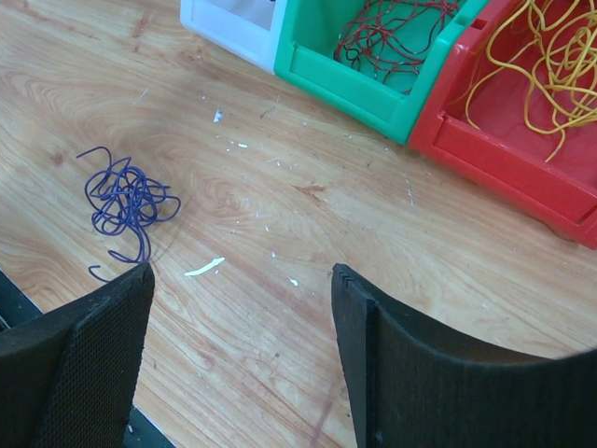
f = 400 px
which farther the surface at (28, 226) or the surface at (17, 416):
surface at (28, 226)
range offset the surface at (247, 350) behind the surface at (413, 346) (mm):
200
nearest to cam (the surface at (552, 185)|the surface at (239, 173)):
surface at (552, 185)
estimated depth of the surface at (130, 219) (mm):
328
measured distance the surface at (28, 226) to the surface at (130, 219) (mm):
119
